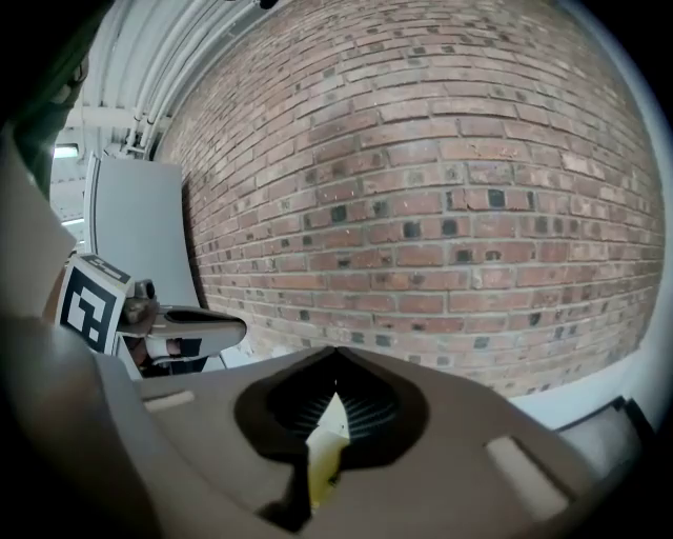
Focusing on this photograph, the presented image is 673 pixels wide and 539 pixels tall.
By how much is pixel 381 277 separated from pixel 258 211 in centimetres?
45.4

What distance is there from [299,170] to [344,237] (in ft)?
0.783

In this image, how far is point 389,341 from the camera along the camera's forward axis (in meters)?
0.413

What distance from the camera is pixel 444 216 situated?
0.985 ft

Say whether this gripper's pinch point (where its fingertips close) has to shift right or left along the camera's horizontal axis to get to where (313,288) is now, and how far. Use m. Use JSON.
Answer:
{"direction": "left", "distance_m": 0.068}

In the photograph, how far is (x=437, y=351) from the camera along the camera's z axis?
14.32 inches

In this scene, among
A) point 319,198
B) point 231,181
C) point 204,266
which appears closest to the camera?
point 319,198

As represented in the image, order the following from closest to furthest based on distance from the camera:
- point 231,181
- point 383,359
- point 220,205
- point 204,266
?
point 383,359 < point 231,181 < point 220,205 < point 204,266

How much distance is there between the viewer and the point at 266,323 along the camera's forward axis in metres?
0.607

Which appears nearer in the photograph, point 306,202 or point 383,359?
point 383,359

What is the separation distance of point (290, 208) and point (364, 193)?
221 mm

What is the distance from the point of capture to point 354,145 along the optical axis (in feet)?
1.093

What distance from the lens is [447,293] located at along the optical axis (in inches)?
13.02

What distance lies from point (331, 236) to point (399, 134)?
30.1 centimetres

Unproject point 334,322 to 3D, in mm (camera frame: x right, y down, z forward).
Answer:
(-12, 161, 470)

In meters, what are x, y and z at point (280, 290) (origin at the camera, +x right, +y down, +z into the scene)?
(-0.203, 0.070, 0.530)

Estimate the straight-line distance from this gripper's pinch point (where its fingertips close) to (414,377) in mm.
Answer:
61

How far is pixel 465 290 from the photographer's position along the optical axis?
312 millimetres

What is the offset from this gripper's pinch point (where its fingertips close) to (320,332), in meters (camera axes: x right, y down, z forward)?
(-0.054, 0.152, 0.395)

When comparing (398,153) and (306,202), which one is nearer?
(398,153)

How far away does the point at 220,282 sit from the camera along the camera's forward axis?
0.700 m

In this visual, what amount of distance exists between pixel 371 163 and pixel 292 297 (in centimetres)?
45.1

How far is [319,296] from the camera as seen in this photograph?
47.0 cm

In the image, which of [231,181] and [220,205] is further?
[220,205]

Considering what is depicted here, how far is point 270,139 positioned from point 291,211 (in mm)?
273

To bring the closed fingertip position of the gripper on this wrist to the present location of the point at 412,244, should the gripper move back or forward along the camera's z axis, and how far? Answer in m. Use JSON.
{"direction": "forward", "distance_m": 0.234}

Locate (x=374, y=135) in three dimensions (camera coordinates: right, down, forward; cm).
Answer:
(8.6, -32.1, 30.9)
